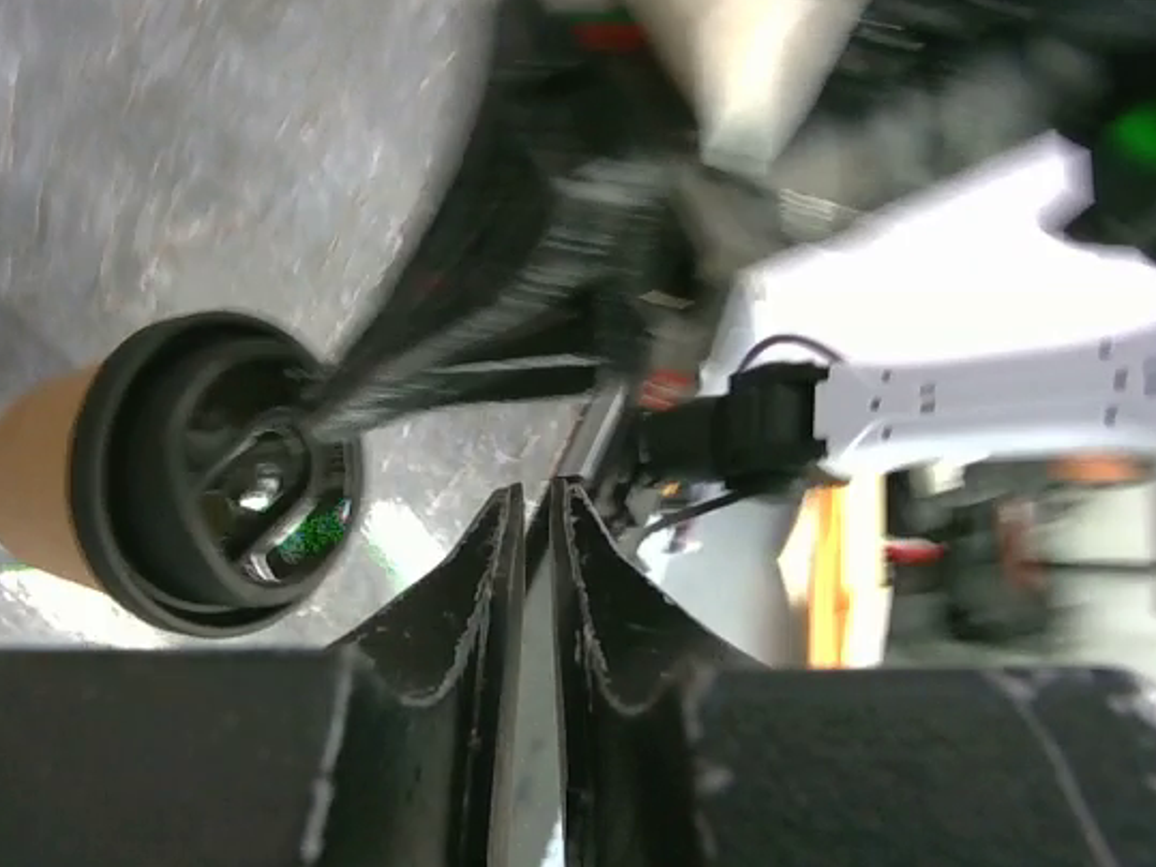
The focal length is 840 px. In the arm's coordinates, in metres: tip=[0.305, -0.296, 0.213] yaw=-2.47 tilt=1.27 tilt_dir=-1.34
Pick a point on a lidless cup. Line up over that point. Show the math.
Lidless cup: at (157, 479)
Going straight down, the gripper lands at: (210, 513)
Error right in the picture ≈ -0.013 m
Error up in the picture ≈ 0.008 m
Picture right, in the arm's axes = (cos(yaw), sin(yaw)) = (cos(-2.47), sin(-2.47)) = (-0.783, -0.622)
Picture up, in the arm's axes = (-sin(yaw), cos(yaw)) = (0.622, -0.783)
Move = error right × picture right + error up × picture up = -0.013 × (-0.783, -0.622) + 0.008 × (0.622, -0.783) = (0.015, 0.002) m
Goal = tip + move = (0.305, -0.296) + (0.015, 0.002) = (0.320, -0.294) m
Length of the move = √(0.015² + 0.002²) = 0.015 m
Lined up already (within 0.02 m)? 0.015 < 0.02, so yes
